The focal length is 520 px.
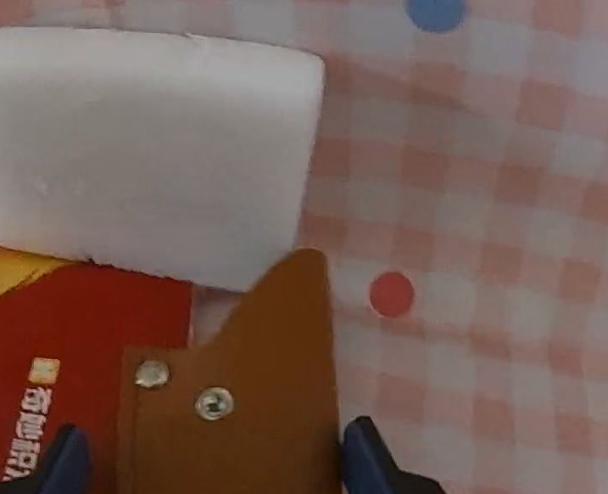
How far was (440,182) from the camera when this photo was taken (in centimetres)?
15.3

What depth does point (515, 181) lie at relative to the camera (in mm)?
148

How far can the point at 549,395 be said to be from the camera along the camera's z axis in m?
0.152

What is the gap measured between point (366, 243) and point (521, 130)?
0.207 ft

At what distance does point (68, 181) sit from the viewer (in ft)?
0.442

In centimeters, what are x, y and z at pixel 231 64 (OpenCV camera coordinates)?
(-1.6, -4.5, 12.3)

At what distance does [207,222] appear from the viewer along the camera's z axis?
0.141 metres

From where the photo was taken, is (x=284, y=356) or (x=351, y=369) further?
(x=351, y=369)

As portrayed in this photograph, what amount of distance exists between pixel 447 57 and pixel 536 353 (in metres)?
0.100

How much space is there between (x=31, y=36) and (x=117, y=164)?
1.83 inches

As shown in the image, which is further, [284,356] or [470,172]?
[470,172]

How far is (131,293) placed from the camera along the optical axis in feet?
0.488

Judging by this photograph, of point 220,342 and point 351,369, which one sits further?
point 351,369

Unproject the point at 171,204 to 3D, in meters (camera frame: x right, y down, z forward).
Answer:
(-0.035, -0.012, 0.137)

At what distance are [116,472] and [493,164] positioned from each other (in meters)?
0.130

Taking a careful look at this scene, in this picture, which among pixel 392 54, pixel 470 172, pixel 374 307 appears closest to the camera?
pixel 392 54

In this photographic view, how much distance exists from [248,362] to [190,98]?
6.6cm

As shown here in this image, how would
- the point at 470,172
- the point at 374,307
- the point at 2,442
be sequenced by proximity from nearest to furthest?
the point at 2,442
the point at 470,172
the point at 374,307

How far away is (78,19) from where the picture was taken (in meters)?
0.127

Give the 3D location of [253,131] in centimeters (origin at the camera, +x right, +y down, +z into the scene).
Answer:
(-1.2, -2.8, 12.4)

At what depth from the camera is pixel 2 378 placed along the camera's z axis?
12.0 centimetres

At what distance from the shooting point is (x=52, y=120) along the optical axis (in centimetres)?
12.4

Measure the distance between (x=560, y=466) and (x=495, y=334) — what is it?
4.9 cm
